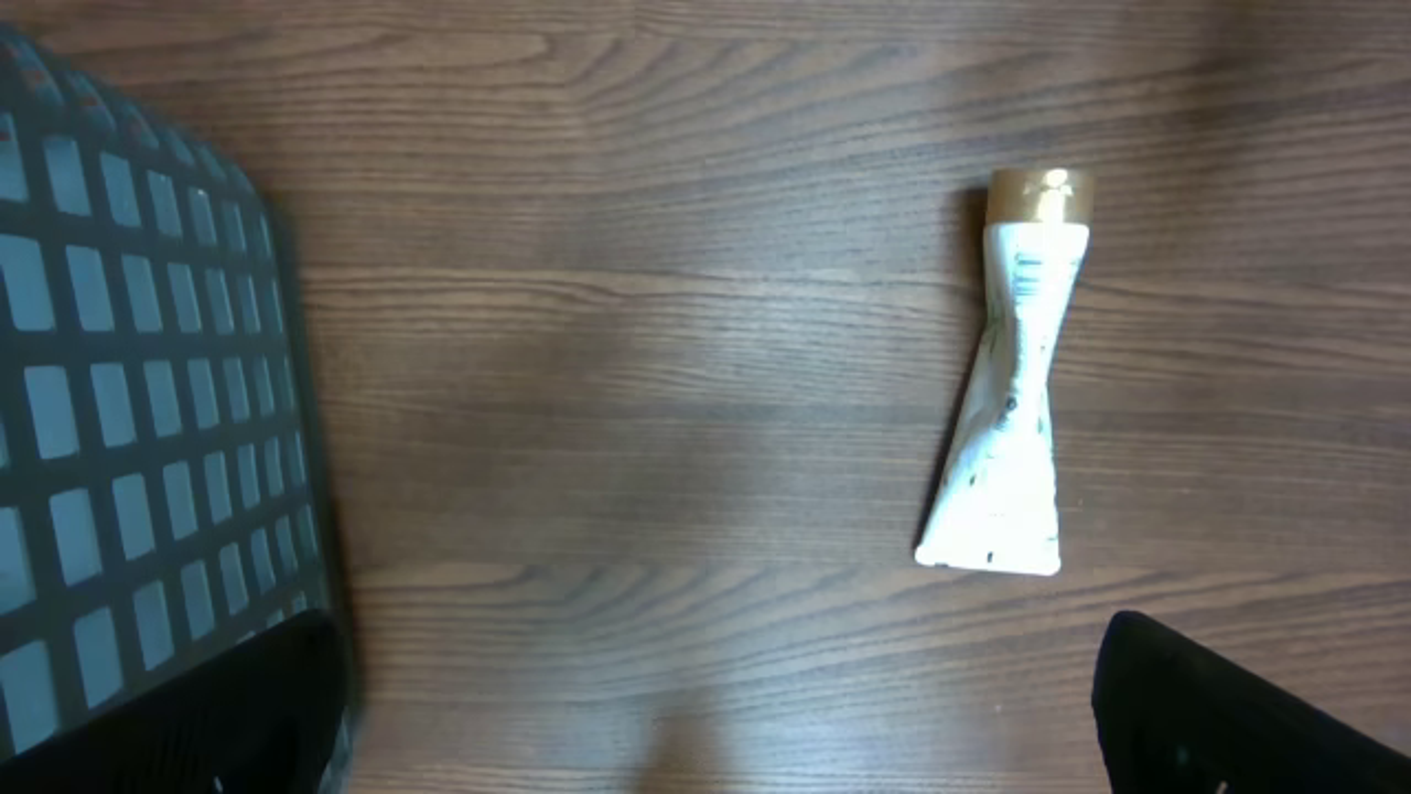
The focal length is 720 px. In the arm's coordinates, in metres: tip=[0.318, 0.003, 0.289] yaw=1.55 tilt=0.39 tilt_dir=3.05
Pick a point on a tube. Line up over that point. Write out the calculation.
Tube: pixel (993, 526)
Where the gripper would land: (692, 426)
Error right in the image ≈ 0.158 m
Error up in the image ≈ -0.049 m
Image right, in the arm's axes = (cos(yaw), sin(yaw)) = (cos(1.55), sin(1.55)) = (0.021, 1.000)
Image up, in the arm's axes = (-sin(yaw), cos(yaw)) = (-1.000, 0.021)
Move = error right * image right + error up * image up = 0.158 * (0.021, 1.000) + (-0.049) * (-1.000, 0.021) = (0.052, 0.157) m
Target = tip + move = (0.318, 0.003) + (0.052, 0.157) = (0.370, 0.160) m
Distance to move = sqrt(0.052^2 + 0.157^2) = 0.165 m
Lined up already (within 0.02 m)? 0.165 >= 0.02, so no
